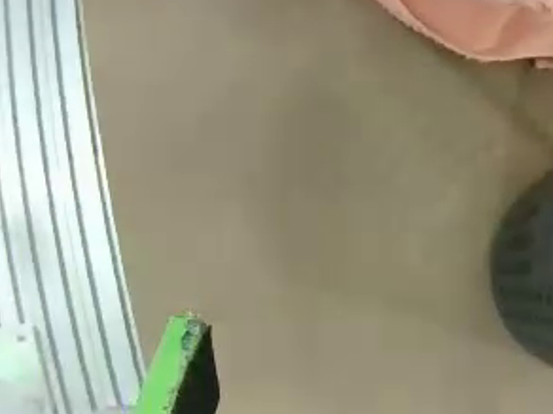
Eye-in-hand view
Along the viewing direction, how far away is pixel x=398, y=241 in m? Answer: Close to 0.629 m.
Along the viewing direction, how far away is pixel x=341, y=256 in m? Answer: Close to 0.625 m.
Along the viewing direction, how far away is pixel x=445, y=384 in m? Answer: Close to 0.618 m.
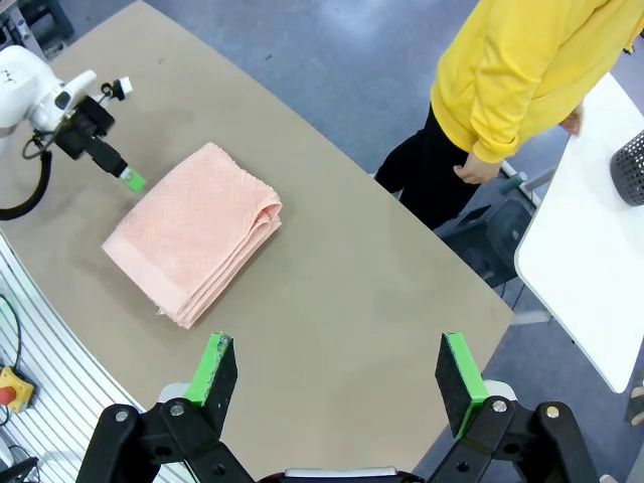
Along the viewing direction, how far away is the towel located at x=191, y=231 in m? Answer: Close to 0.553 m.
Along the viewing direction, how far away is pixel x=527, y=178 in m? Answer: Close to 1.902 m.
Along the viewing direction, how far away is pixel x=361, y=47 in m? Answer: Close to 1.891 m.
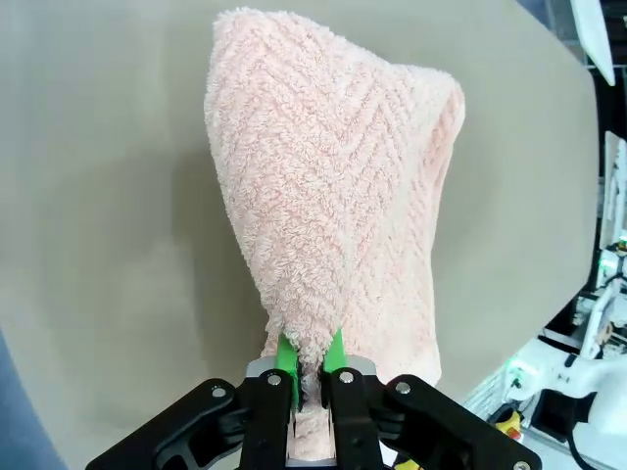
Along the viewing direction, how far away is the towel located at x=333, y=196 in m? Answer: Close to 0.128 m.
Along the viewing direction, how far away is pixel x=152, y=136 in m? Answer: Close to 0.188 m.
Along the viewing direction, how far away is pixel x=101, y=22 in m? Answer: Close to 0.154 m.
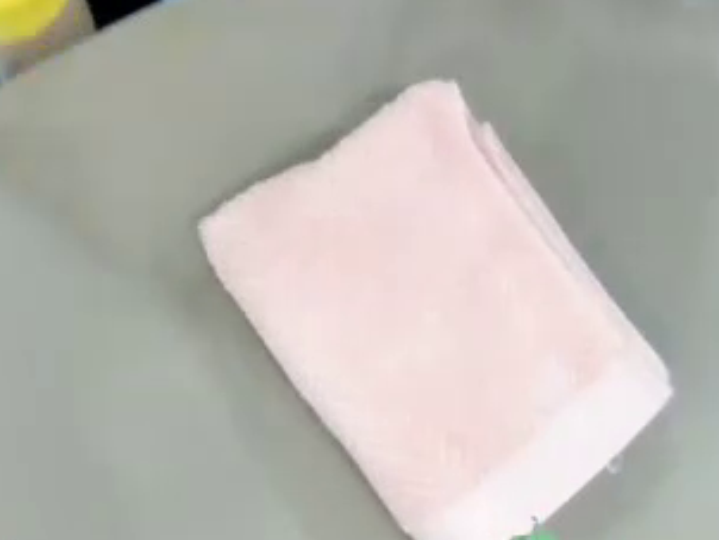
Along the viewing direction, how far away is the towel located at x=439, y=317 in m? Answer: Close to 0.506 m.
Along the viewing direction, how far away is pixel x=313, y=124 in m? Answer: Close to 0.599 m.
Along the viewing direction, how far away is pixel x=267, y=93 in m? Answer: Close to 0.600 m.
